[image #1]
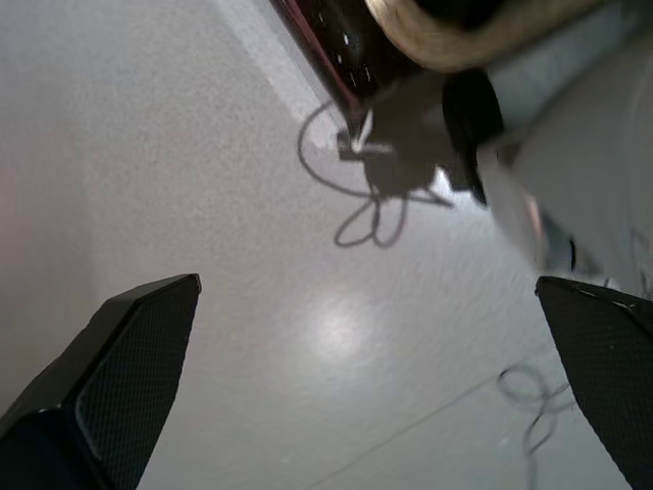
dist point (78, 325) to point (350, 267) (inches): 22.7
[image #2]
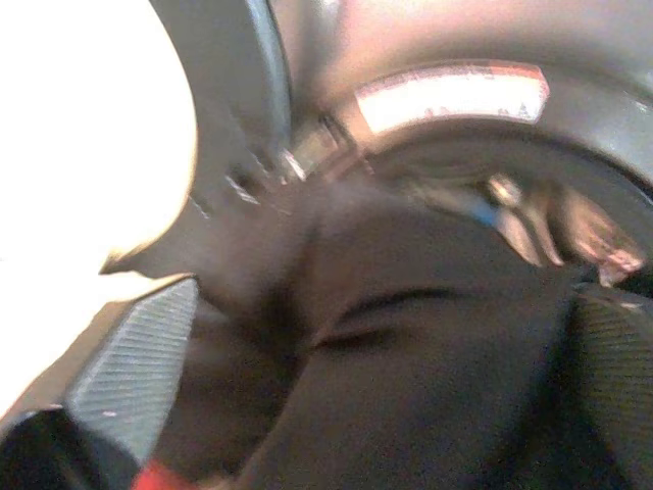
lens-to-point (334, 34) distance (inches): 10.9
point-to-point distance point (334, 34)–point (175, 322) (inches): 9.8
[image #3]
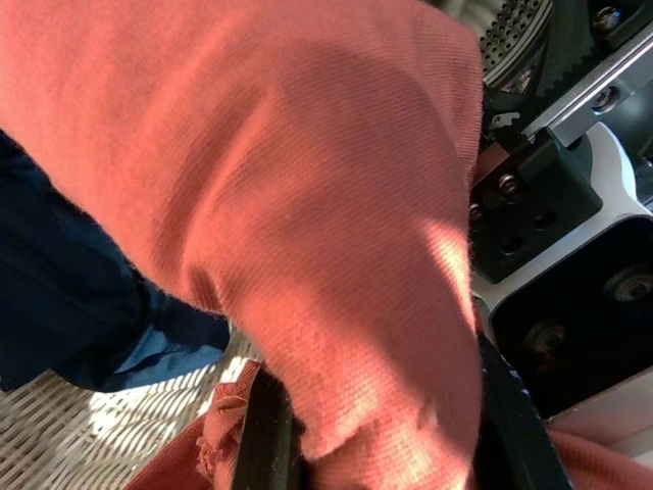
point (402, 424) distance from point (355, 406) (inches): 0.3
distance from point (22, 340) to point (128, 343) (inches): 2.0
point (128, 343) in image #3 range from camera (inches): 9.3
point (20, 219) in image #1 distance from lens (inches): 29.6
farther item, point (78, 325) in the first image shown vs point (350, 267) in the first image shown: point (78, 325) in the first image shown
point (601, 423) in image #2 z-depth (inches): 3.4
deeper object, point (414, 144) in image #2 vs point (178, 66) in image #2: point (414, 144) in image #2
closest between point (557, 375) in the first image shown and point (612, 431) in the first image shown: point (612, 431) in the first image shown
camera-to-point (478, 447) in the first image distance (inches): 26.6
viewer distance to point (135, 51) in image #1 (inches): 23.7
